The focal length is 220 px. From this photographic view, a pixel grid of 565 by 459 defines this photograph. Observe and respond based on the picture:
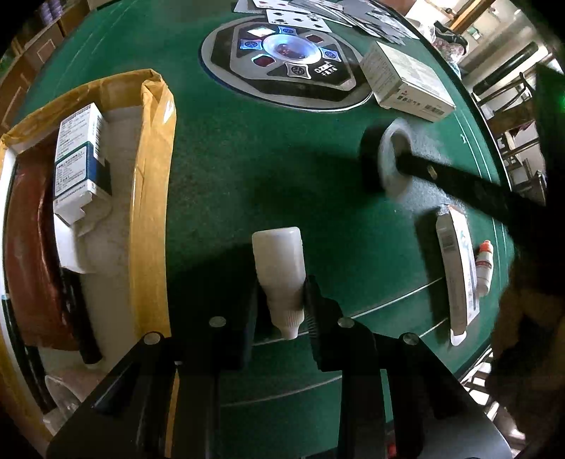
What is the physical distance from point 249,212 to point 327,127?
9.6 centimetres

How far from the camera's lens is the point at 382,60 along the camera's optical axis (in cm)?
14.9

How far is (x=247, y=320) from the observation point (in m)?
0.083

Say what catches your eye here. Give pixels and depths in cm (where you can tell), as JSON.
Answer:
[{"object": "flat white pack", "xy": [457, 268], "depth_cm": 15.1}, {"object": "small white plastic bottle", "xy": [281, 261], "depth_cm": 10.7}, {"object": "roll", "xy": [386, 159], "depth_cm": 12.7}, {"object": "small red-capped bottle", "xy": [483, 263]}, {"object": "yellow-lined box", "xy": [152, 148], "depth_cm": 9.6}]

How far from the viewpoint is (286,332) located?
11.6 cm

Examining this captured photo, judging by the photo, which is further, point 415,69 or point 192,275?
point 415,69

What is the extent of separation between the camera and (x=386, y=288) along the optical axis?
0.484 ft

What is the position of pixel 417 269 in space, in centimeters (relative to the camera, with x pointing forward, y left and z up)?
(15.7, -11.7, -3.2)

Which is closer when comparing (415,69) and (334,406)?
(334,406)

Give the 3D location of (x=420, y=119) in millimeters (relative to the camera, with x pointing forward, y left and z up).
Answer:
(194, -167, 133)

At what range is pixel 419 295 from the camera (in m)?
0.154

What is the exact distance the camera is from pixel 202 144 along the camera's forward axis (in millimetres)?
138

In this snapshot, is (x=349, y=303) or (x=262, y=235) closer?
(x=262, y=235)

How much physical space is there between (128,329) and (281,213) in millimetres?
130

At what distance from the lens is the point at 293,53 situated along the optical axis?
0.563 ft

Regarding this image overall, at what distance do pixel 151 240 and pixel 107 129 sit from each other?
11.4cm

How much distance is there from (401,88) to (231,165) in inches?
6.74

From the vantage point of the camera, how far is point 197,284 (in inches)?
4.86
